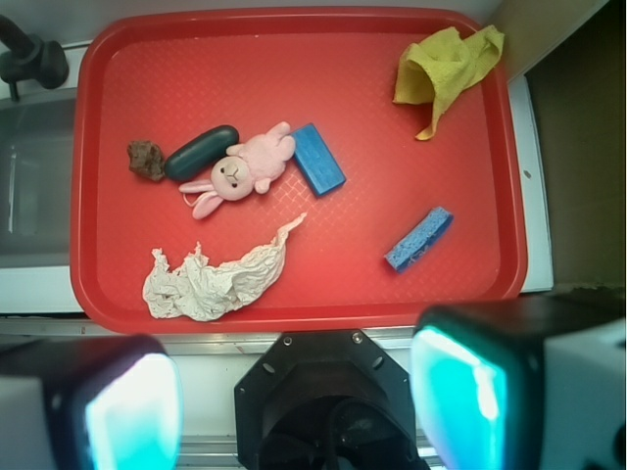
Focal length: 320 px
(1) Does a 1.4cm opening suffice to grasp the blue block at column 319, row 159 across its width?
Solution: Nope
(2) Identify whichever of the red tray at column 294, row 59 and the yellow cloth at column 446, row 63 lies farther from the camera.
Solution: The red tray
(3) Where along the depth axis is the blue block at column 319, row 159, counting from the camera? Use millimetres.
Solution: 291mm
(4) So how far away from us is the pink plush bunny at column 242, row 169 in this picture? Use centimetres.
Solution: 27.8cm
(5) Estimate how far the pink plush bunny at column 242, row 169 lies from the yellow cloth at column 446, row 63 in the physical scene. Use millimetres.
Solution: 189mm
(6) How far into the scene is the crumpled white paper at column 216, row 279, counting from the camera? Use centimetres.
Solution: 26.8cm
